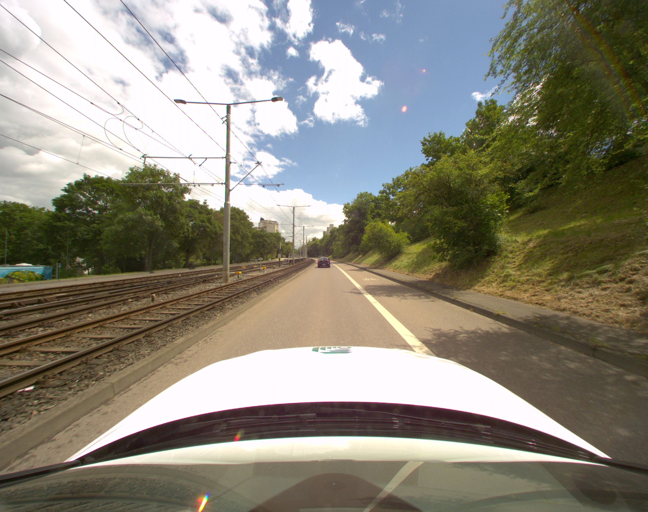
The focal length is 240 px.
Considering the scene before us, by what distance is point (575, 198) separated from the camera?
14.7 meters

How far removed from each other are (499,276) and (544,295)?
2581 mm

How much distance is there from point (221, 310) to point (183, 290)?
5.94 meters

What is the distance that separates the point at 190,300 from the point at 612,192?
20.3m

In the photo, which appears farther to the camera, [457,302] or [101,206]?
[101,206]

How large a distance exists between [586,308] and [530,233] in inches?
324

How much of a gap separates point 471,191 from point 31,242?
2894 inches

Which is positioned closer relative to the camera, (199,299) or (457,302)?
(457,302)

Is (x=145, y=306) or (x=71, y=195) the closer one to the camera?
(x=145, y=306)

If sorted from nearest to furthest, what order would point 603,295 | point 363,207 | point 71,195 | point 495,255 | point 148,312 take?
point 603,295, point 148,312, point 495,255, point 71,195, point 363,207

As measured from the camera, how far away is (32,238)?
47872 millimetres

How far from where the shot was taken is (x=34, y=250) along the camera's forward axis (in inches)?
1846

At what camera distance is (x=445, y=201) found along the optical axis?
12521mm

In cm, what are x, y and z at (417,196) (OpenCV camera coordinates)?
(455, -293, 1241)

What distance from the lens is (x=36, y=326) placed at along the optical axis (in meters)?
5.23

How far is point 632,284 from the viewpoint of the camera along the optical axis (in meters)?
5.25

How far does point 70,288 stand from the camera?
36.6 ft

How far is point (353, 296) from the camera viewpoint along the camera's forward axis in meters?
9.13

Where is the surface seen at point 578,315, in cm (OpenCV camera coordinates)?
(546, 132, 531)

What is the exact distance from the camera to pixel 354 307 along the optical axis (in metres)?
7.35

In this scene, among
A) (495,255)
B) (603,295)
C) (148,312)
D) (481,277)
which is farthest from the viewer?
(495,255)

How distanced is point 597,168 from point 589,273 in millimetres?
2693

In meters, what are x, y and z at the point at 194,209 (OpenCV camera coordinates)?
(-16.84, -5.60, 30.44)
